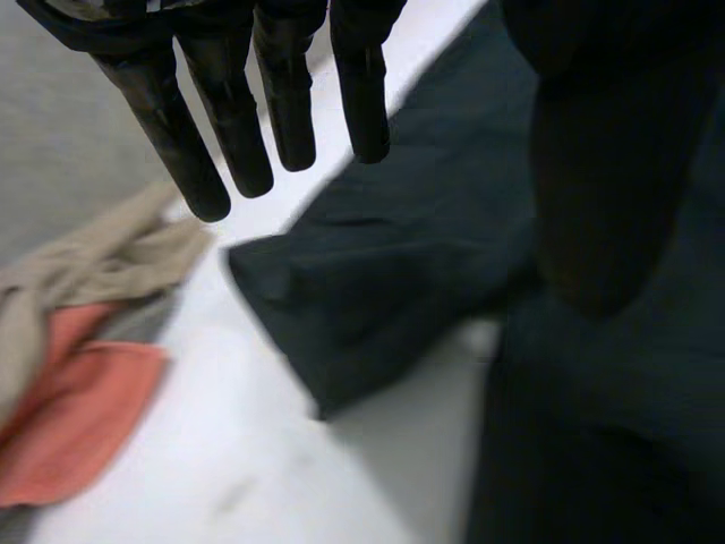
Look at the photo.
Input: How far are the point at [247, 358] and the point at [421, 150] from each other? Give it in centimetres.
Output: 22.6 centimeters.
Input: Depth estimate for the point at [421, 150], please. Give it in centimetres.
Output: 38.4 centimeters.
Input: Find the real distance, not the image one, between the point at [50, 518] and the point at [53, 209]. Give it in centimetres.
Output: 47.6 centimeters.
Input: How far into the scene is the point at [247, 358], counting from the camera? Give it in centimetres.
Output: 33.9 centimeters.
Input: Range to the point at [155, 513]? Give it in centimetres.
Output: 29.4 centimeters.
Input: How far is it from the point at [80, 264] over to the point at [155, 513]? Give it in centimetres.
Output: 25.9 centimeters.
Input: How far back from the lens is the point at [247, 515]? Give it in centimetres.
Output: 26.3 centimeters.
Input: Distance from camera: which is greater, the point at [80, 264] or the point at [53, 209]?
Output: The point at [53, 209].
